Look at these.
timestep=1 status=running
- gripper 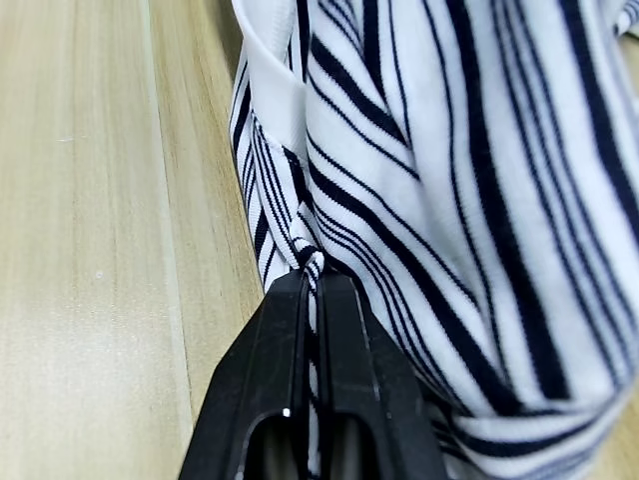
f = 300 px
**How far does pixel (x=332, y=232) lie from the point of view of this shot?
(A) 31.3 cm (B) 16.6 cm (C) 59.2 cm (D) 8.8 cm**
(D)

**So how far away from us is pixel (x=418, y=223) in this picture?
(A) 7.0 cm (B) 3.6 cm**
(A)

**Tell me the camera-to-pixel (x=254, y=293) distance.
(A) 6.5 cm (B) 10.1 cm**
(B)

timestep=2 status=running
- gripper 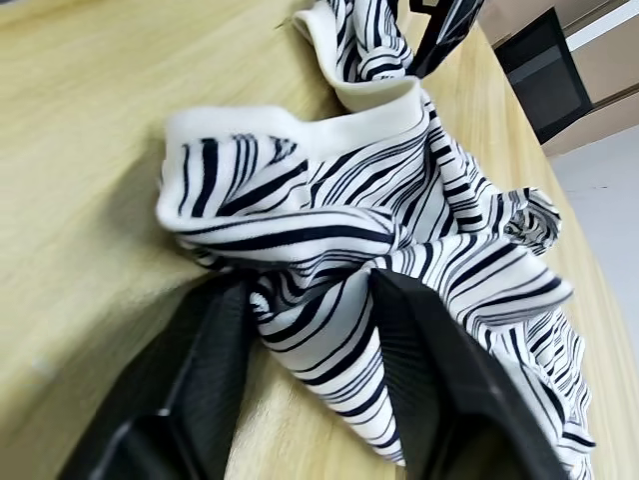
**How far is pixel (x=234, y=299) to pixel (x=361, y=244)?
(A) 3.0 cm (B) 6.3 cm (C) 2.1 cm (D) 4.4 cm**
(D)

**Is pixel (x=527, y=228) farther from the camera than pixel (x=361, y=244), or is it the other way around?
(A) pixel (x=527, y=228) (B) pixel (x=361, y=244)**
(A)

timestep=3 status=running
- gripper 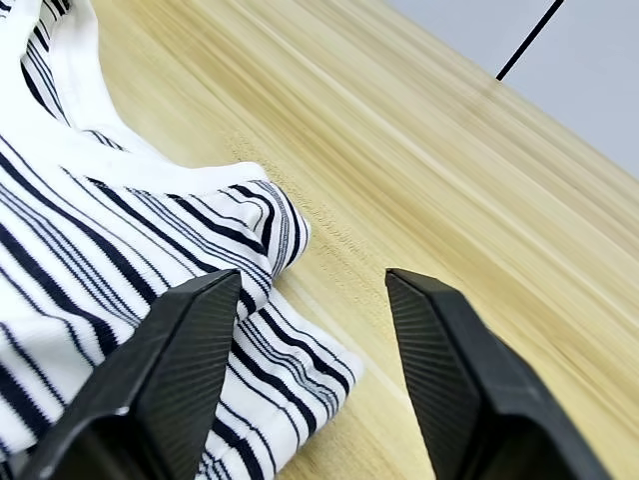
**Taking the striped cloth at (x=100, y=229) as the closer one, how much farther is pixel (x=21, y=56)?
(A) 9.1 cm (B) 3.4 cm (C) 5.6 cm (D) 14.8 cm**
(C)

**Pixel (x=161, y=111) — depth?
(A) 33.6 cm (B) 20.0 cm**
(B)

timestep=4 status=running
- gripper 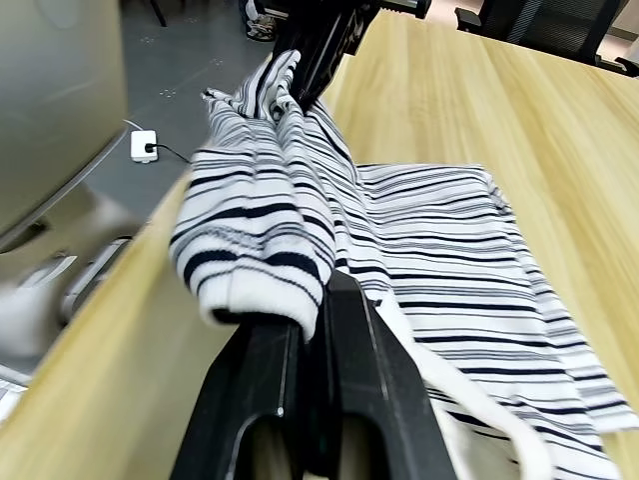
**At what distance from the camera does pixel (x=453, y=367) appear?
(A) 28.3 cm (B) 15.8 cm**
(B)

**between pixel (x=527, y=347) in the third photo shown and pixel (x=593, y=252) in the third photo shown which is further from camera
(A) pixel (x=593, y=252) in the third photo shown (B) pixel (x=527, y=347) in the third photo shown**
(A)

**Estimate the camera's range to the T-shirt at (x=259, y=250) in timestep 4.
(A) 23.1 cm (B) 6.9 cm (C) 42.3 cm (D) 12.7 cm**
(B)

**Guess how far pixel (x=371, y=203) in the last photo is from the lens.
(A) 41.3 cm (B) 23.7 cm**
(B)

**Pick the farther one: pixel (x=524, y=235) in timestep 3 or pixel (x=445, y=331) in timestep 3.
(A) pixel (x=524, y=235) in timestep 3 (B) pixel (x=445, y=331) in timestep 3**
(A)

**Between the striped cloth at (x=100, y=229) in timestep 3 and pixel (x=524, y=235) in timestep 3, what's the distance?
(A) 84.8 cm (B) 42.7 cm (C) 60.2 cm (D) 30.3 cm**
(D)

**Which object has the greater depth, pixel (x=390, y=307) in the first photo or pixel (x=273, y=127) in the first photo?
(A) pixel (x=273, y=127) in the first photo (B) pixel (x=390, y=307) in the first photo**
(A)

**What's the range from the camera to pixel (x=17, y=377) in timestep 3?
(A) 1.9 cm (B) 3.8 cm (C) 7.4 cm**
(C)

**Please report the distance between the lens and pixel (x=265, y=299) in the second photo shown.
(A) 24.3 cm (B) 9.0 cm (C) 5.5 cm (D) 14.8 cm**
(B)

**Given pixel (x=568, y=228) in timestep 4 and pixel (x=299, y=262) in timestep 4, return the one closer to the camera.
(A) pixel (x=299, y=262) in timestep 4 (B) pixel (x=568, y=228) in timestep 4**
(A)

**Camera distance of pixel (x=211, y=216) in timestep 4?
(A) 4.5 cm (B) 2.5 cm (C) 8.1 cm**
(C)

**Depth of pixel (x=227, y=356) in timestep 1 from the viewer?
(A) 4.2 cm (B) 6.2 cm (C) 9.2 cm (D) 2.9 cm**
(B)

